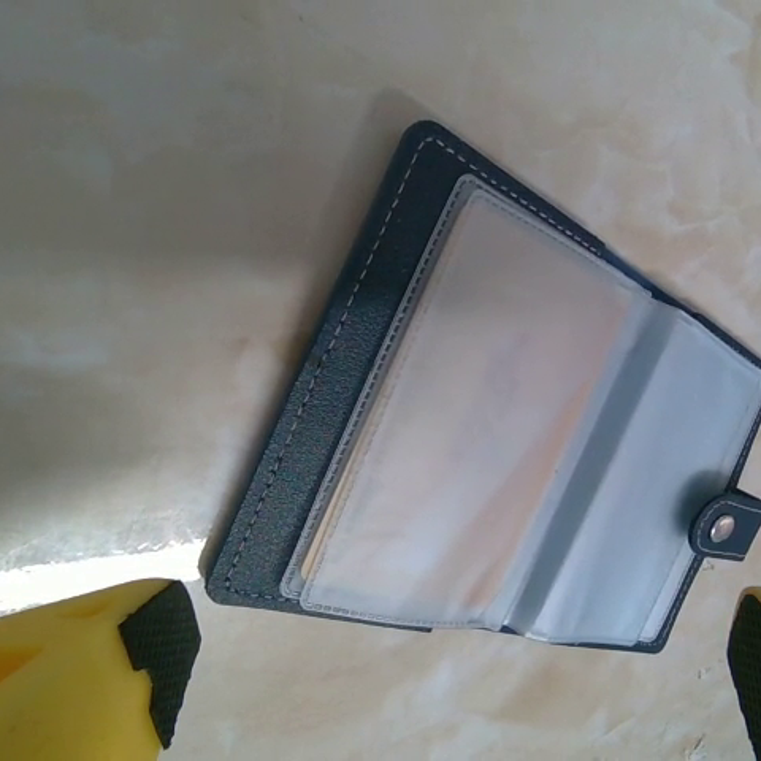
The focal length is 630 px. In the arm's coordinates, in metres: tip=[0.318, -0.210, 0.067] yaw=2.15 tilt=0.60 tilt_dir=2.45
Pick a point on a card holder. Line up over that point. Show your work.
Card holder: at (509, 443)
Spot straight below the gripper: (343, 500)
Error right in the image ≈ 0.042 m
Error up in the image ≈ 0.005 m
Image right, in the arm's axes = (cos(yaw), sin(yaw)) = (cos(2.15), sin(2.15)) = (-0.547, 0.837)
Image up, in the arm's axes = (-sin(yaw), cos(yaw)) = (-0.837, -0.547)
Move = error right * image right + error up * image up = 0.042 * (-0.547, 0.837) + 0.005 * (-0.837, -0.547) = (-0.027, 0.032) m
New position = tip + move = (0.318, -0.210) + (-0.027, 0.032) = (0.291, -0.178) m
Length of the move = sqrt((-0.027)^2 + 0.032^2) = 0.042 m
Lined up already (within 0.02 m)? 0.042 >= 0.02, so no
